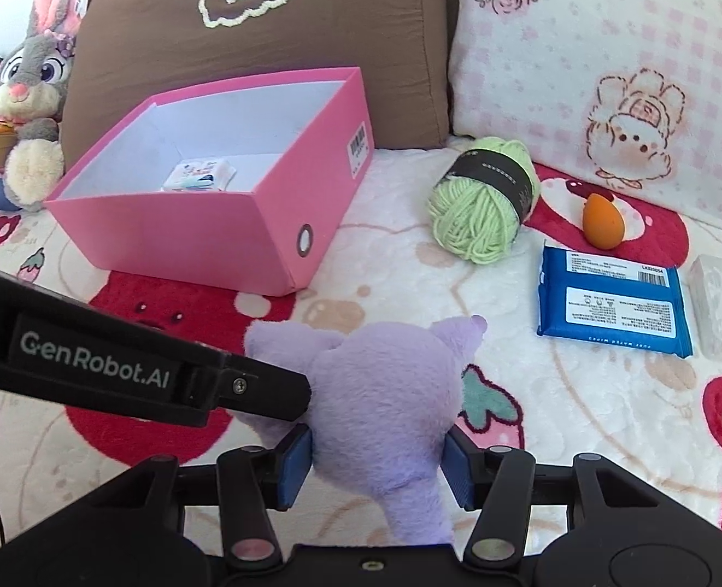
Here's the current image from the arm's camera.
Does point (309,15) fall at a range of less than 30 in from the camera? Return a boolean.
true
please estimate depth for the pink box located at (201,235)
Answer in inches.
11.3 in
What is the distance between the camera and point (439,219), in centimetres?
30.5 cm
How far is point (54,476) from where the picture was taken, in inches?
9.0 in
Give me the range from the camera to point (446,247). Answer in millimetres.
316 mm
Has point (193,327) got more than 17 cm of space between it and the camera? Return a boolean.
true
